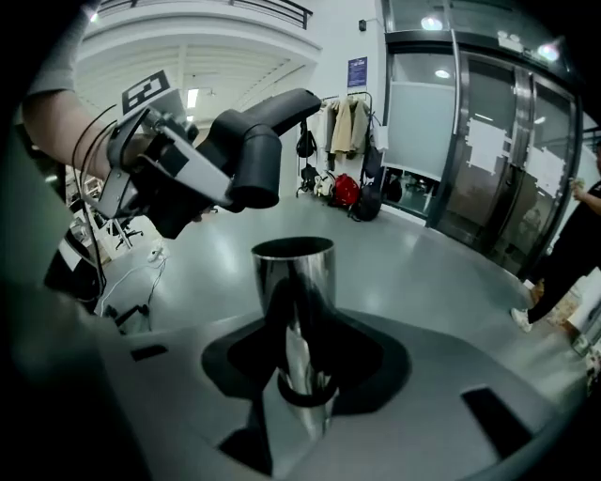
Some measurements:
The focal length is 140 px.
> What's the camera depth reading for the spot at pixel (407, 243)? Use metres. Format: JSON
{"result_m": 1.32}
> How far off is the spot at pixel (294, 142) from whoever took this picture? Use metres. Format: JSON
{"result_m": 2.42}
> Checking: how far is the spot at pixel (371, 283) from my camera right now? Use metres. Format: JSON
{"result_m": 0.92}
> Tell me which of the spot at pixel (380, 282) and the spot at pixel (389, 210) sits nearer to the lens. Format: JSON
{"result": "spot at pixel (380, 282)"}
